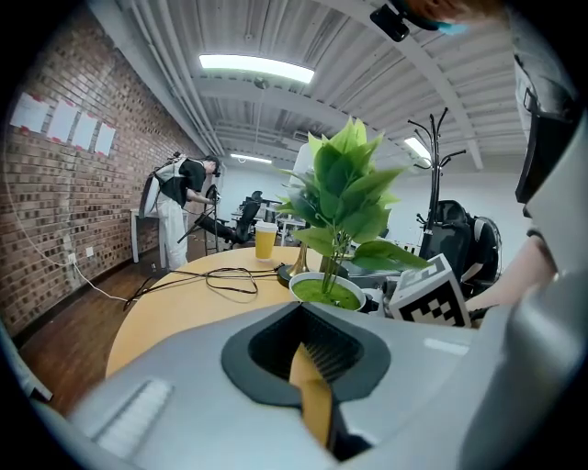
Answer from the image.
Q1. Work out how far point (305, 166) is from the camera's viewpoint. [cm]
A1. About 30.6 centimeters.

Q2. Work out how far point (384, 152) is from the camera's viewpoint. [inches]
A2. About 105.4 inches.

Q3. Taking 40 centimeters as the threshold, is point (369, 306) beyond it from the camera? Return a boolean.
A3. False

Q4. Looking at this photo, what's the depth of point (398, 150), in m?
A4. About 2.469 meters.

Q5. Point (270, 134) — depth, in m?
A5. About 2.777 meters.

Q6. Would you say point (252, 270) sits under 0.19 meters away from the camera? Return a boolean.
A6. False

